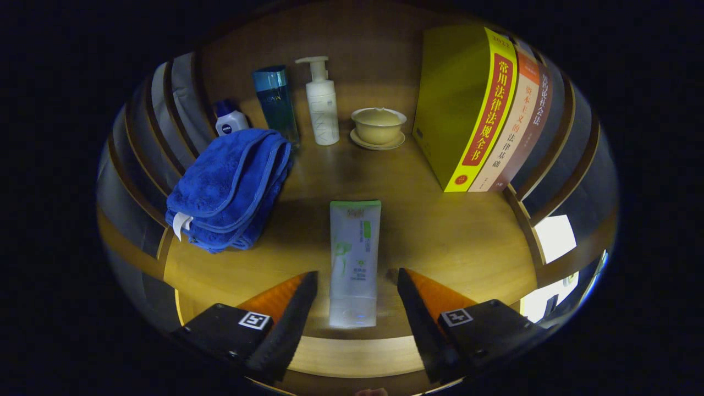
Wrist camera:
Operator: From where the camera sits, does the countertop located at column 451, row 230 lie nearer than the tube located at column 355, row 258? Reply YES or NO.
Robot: NO
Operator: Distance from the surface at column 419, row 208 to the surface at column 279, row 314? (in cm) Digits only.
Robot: 18.8
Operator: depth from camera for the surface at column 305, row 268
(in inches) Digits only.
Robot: 6.4
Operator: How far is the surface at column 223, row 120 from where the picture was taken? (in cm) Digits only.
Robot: 22.3
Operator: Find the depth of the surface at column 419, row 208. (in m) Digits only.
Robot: 0.207
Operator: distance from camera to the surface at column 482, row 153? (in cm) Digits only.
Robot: 16.2
